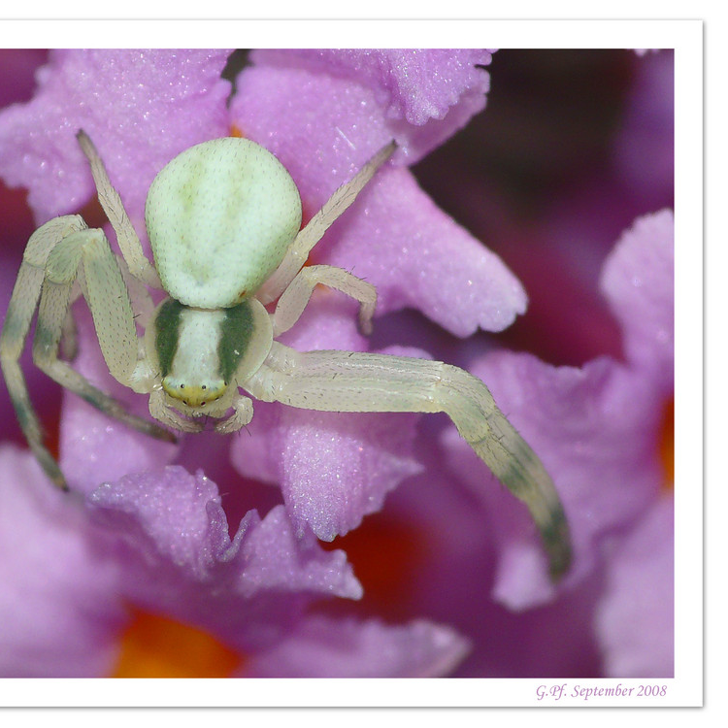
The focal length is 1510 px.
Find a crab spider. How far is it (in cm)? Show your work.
Location: (229, 317)
Endpoints: (31, 236), (551, 480)
Span in pixels = √((551 - 31)² + (480 - 236)²) = 574 px
True span ≈ 1.4 cm
Distance from the camera = focal length · true span / span in pixels = 1510 · 1.4 / 574 = 3.7 cm
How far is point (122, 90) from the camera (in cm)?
3.5
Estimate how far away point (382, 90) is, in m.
0.034
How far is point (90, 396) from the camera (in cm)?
3.6
